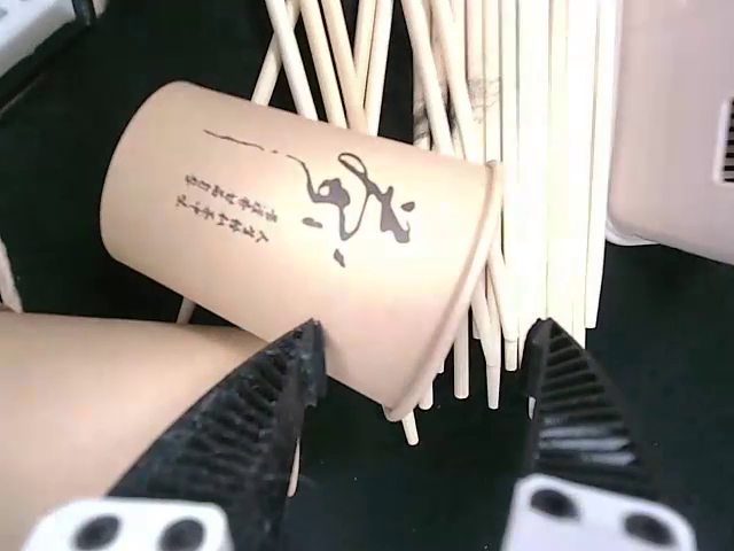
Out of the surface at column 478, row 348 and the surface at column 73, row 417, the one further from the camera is the surface at column 478, row 348.
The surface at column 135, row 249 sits sixteen centimetres from the camera.
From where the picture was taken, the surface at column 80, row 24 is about sixteen centimetres away.
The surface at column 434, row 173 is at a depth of fourteen centimetres.
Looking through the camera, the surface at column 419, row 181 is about fourteen centimetres away.
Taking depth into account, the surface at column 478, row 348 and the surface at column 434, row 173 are nine centimetres apart.
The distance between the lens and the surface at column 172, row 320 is eighteen centimetres.
